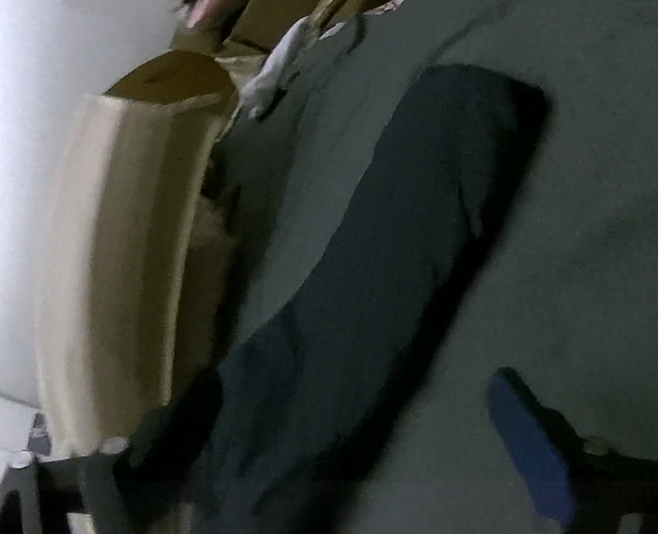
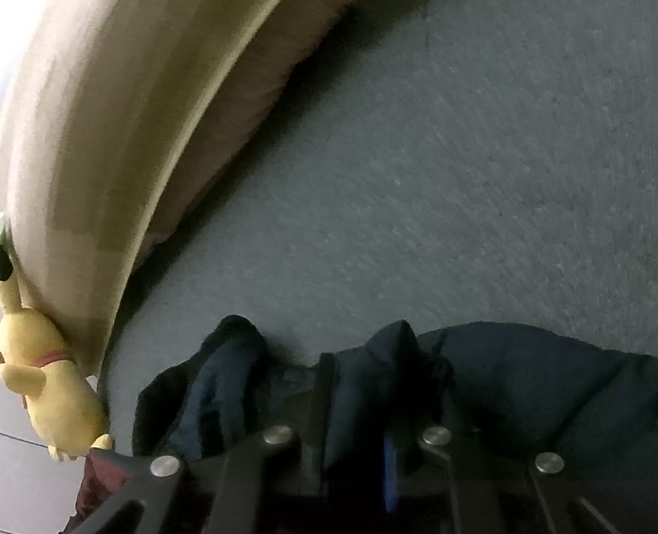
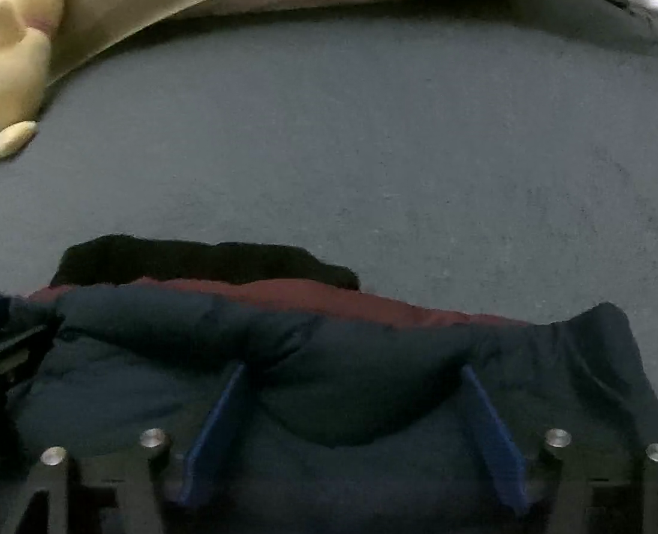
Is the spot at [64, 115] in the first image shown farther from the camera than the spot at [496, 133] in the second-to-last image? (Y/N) Y
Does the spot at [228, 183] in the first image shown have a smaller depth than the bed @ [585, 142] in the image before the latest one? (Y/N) N
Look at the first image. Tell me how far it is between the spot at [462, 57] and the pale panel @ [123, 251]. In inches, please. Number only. 21.5
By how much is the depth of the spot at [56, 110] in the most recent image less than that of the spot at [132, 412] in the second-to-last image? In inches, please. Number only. 3.6
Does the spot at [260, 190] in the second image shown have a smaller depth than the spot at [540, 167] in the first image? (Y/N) N
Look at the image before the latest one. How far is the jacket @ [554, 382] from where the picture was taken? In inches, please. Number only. 4.2
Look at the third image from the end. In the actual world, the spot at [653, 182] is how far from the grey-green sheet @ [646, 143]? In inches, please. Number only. 0.8
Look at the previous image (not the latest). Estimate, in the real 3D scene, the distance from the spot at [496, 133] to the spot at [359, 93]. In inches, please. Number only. 6.5
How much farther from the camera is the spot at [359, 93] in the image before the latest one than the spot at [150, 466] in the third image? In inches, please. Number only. 9.7
